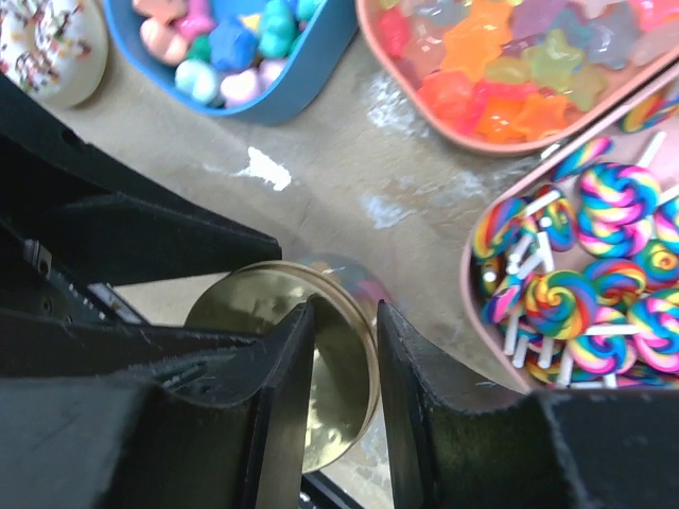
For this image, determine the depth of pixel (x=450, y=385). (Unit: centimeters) 7.9 cm.
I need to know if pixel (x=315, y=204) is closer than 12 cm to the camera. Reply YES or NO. NO.
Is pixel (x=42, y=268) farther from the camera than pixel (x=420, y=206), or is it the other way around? Pixel (x=420, y=206).
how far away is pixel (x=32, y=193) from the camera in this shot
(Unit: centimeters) 11.4 cm.
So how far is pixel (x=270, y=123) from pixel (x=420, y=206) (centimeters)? 8.2 cm.
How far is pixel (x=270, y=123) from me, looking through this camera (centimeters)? 19.9 cm.
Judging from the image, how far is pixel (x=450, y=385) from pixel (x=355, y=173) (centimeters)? 14.1 cm.
